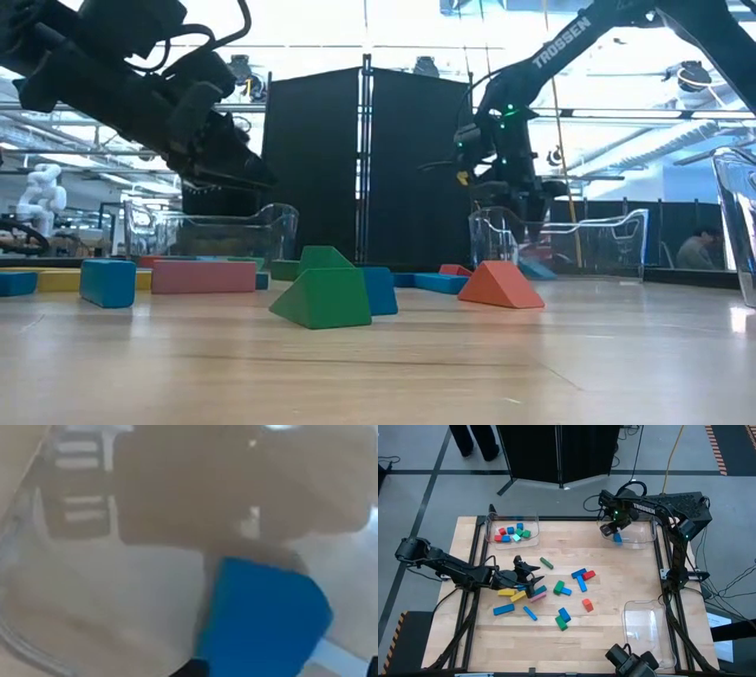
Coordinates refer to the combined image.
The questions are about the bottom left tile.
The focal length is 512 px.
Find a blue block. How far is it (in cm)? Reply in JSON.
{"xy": [260, 644], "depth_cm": 15.2}
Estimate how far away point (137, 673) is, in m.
0.174
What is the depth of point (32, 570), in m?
0.156
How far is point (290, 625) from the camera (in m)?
0.150
